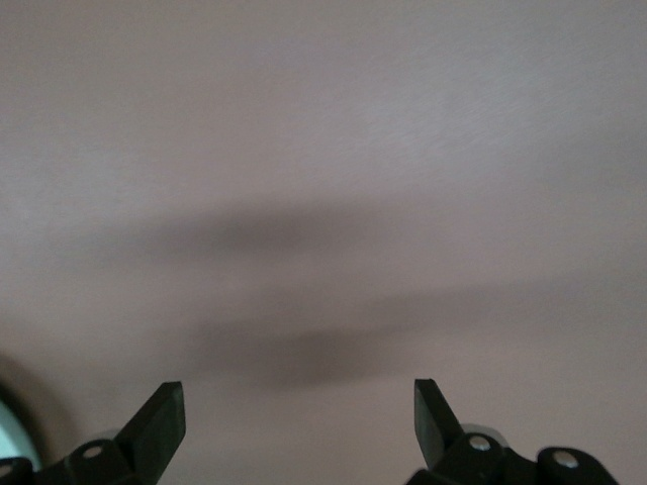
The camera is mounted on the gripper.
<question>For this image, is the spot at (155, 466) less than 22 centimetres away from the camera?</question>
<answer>Yes.</answer>
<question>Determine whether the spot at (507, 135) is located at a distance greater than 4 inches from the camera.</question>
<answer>Yes.</answer>
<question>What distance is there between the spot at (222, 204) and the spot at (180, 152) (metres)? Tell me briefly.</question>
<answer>The 3D distance between the spot at (222, 204) and the spot at (180, 152) comes to 0.039 metres.</answer>
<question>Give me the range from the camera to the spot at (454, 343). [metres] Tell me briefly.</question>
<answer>The distance from the camera to the spot at (454, 343) is 0.241 metres.</answer>
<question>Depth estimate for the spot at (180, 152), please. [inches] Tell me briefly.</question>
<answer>The camera is separated from the spot at (180, 152) by 9.1 inches.</answer>
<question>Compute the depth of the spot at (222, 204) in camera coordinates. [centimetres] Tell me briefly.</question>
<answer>The estimated depth of the spot at (222, 204) from the camera is 23.5 centimetres.</answer>
